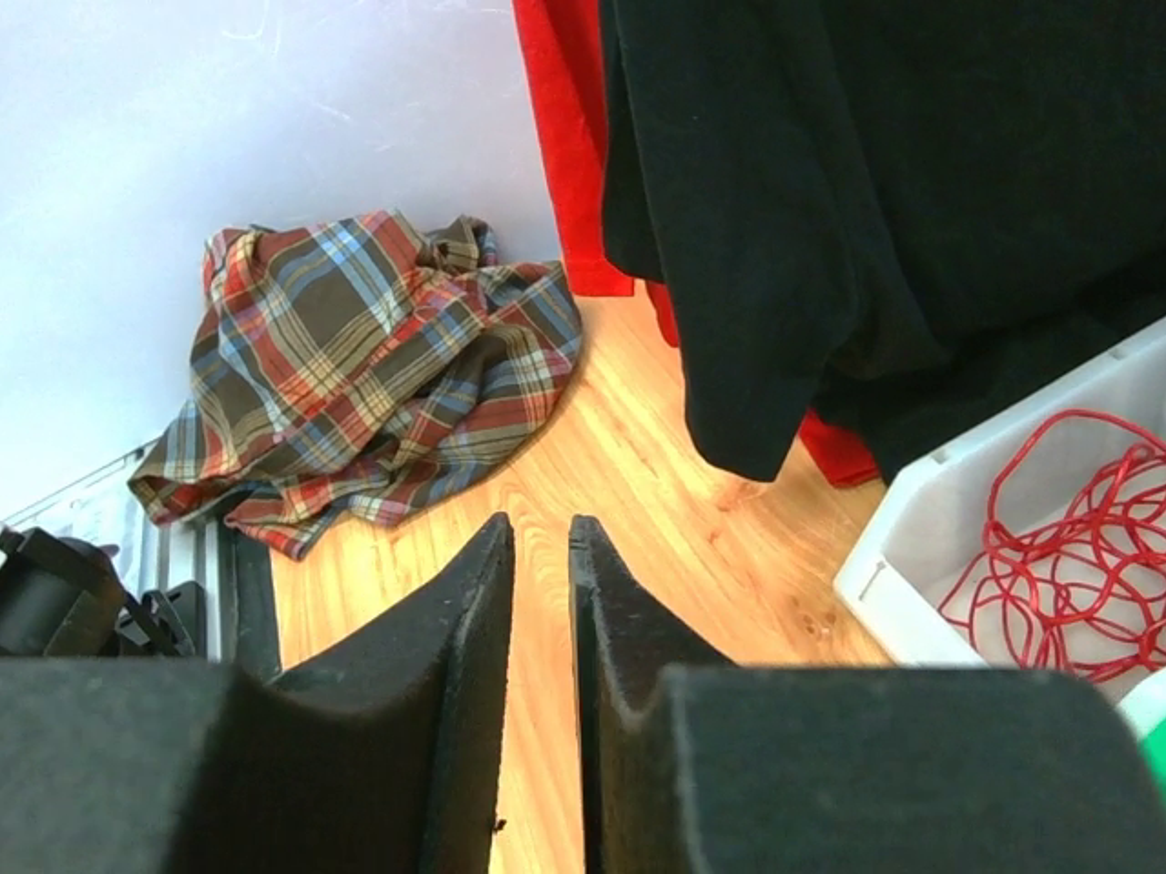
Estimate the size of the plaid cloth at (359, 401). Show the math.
True span ≈ 21.9 cm
Opposite edges: (314, 541), (416, 231)
Apparent span = √((416 - 314)² + (541 - 231)²) = 326 px
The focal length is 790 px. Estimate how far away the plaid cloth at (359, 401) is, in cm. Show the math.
Depth = focal length × true span / apparent span = 790 × 21.9 / 326 = 53.1 cm
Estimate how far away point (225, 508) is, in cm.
58.5
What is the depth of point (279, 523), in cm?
53.7
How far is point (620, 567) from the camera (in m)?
0.12
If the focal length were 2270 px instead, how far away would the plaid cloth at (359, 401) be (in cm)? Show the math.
Depth = focal length × true span / apparent span = 2270 × 21.9 / 326 = 152.5 cm
